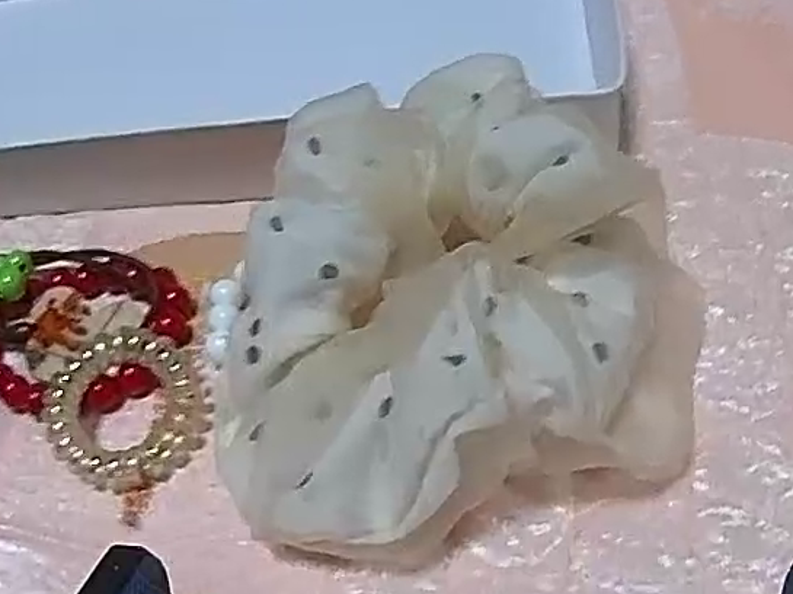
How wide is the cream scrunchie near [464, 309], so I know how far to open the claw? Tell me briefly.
The width of the cream scrunchie near [464, 309] is 10.7 centimeters.
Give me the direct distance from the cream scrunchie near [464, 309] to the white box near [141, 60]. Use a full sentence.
As the crow flies, the cream scrunchie near [464, 309] to the white box near [141, 60] is 24.7 centimeters.
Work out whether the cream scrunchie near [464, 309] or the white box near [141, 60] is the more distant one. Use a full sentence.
In this photo, of the cream scrunchie near [464, 309] and the white box near [141, 60], the more distant one is the white box.
